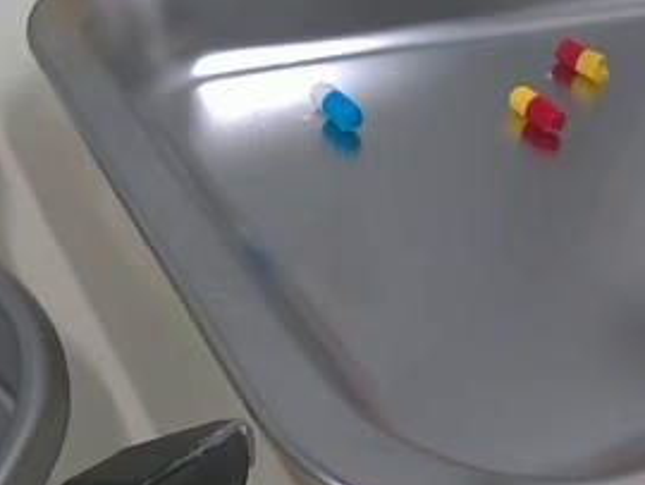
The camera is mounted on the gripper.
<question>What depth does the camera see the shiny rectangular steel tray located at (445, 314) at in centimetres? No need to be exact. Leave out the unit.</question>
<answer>18</answer>
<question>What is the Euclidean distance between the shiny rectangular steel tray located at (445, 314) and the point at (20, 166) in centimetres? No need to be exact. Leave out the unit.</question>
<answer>10</answer>
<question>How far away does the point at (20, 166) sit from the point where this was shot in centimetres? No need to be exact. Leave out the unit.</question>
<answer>22</answer>
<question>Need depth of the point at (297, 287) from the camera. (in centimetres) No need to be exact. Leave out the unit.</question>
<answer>19</answer>
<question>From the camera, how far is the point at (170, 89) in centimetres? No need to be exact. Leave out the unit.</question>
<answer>25</answer>
